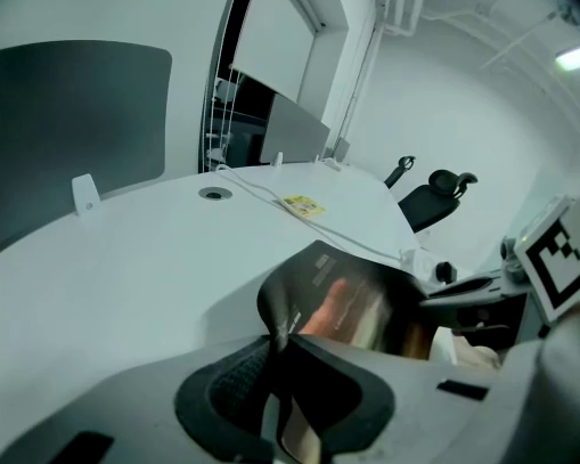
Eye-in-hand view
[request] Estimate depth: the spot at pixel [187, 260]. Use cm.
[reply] 16.7 cm
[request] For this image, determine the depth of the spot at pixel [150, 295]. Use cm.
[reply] 12.0 cm
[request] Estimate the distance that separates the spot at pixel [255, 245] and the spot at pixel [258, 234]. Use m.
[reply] 0.028 m
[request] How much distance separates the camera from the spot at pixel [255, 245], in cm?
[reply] 22.4 cm
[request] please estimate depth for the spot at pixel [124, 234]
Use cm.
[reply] 16.3 cm
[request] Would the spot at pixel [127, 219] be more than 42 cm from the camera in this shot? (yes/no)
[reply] no
